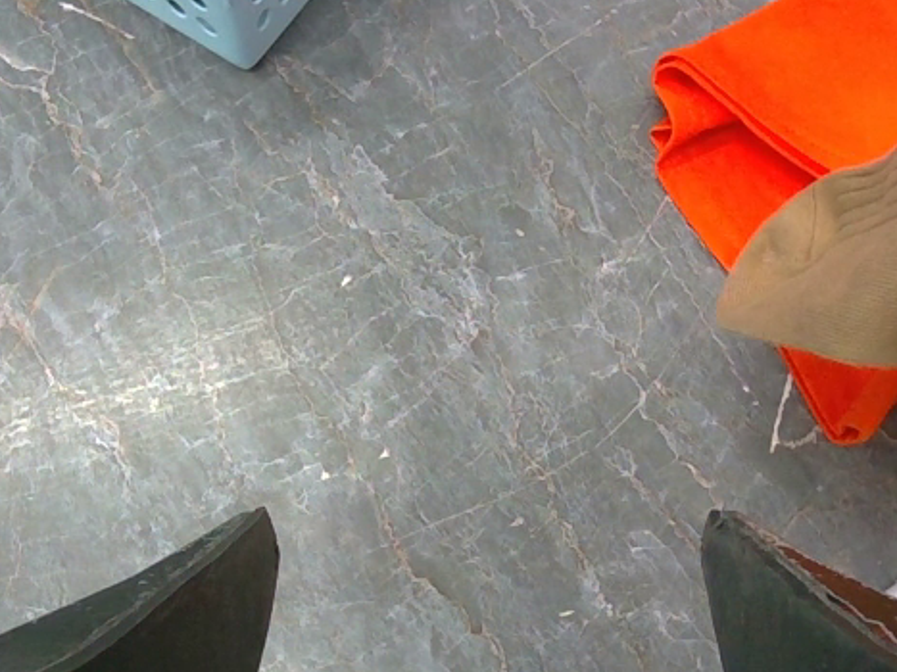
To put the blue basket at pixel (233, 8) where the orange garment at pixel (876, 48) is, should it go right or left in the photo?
Right
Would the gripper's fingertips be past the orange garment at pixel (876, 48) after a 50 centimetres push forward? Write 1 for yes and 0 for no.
1
